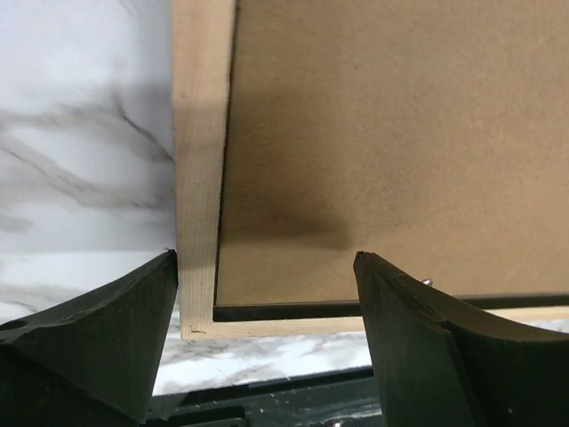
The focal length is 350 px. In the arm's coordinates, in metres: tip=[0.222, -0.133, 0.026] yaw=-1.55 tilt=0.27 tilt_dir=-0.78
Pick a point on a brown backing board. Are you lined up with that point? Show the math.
Brown backing board: at (400, 128)
Going straight down, the gripper lands at: (268, 247)
Error right in the picture ≈ 0.052 m
Error up in the picture ≈ 0.052 m
Picture right, in the arm's axes = (cos(yaw), sin(yaw)) = (cos(-1.55), sin(-1.55)) = (0.021, -1.000)
Picture up, in the arm's axes = (-sin(yaw), cos(yaw)) = (1.000, 0.021)
Move = error right × picture right + error up × picture up = 0.052 × (0.021, -1.000) + 0.052 × (1.000, 0.021) = (0.053, -0.051) m
Target = tip + move = (0.222, -0.133) + (0.053, -0.051) = (0.275, -0.184) m
Length of the move = √(0.053² + (-0.051)²) = 0.074 m
Lined up (within 0.02 m)? 0.074 ≥ 0.02, so no
